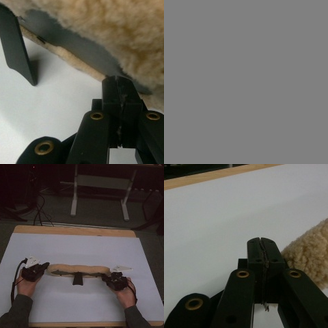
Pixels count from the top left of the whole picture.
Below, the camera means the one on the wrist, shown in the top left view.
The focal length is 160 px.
- How far off is the spot at pixel (105, 105) from whoever took this picture, in cm? Round it.
- About 8 cm
- What's the depth to the strap at (13, 41), in cm? Round it.
- About 15 cm
- Which of the spot at pixel (26, 46) and the spot at pixel (133, 99) is at the greater distance from the camera?
- The spot at pixel (26, 46)
- How far into the scene is the spot at pixel (74, 112), counting from the camera, in cm? Round it.
- About 15 cm
- Checking: how far is the spot at pixel (135, 112) from my camera right now, in cm? Round it.
- About 8 cm
- I'd like to know the distance between the strap at (13, 41) and the spot at pixel (26, 46). (in cm) Round it.
- About 6 cm
